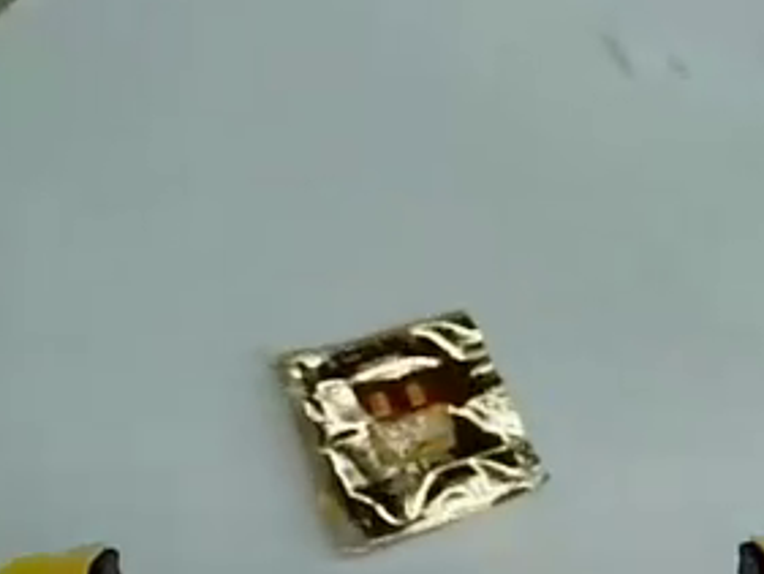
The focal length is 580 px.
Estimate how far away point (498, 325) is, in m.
0.19
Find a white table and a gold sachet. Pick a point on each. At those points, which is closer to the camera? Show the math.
White table: pixel (164, 129), depth ≈ 23.3 cm
Gold sachet: pixel (409, 428), depth ≈ 16.3 cm
Comparison: 16.3 < 23.3
Closer: gold sachet
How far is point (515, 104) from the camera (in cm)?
26.6
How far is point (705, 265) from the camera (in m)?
0.22
